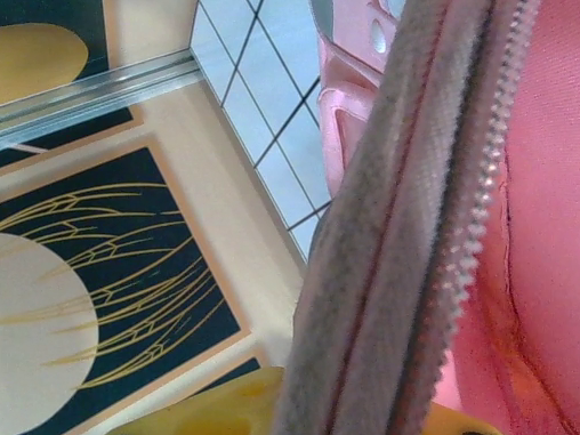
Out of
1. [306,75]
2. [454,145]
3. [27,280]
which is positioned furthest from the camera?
[27,280]

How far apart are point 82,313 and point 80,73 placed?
324mm

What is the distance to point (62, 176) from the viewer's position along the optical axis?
2.049 ft

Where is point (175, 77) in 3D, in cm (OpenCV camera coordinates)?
(-17.6, -21.5, 68.9)

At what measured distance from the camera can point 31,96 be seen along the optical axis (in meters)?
0.60

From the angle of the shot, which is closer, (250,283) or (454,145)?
(454,145)

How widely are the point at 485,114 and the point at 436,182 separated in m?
0.01

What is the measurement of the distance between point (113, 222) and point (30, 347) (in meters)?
0.19

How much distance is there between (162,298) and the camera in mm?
636

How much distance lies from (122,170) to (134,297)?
18.4 cm

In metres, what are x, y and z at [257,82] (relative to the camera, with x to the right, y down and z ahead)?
(-0.037, -0.155, 0.518)

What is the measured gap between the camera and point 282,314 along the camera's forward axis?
0.68 m

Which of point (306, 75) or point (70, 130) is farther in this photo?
point (70, 130)

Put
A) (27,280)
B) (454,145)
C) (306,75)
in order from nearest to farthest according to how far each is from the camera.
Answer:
(454,145) → (306,75) → (27,280)

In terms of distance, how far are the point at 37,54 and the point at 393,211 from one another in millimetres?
593

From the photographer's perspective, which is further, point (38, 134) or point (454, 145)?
point (38, 134)

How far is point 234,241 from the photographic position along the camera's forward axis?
680mm

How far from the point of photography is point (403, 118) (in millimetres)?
63

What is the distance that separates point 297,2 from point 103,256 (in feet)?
1.40

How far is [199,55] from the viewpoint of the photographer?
0.63 meters

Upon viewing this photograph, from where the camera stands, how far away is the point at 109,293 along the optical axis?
0.61 metres

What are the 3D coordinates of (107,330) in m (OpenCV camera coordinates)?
(-0.247, 0.153, 0.604)

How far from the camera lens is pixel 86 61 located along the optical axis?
0.59 metres
